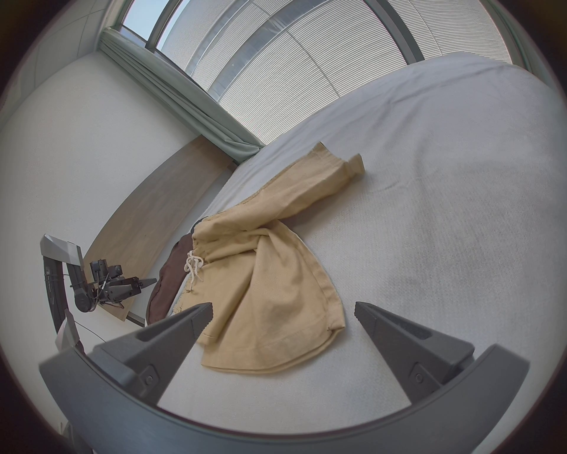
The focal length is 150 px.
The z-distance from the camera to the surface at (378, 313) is 6.7 centimeters.
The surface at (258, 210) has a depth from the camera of 21.3 centimeters.
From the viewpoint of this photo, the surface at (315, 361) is 9.3 centimeters away.
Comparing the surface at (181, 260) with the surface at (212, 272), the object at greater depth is the surface at (181, 260).
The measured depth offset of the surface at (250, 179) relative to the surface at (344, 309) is 52.5 centimeters.
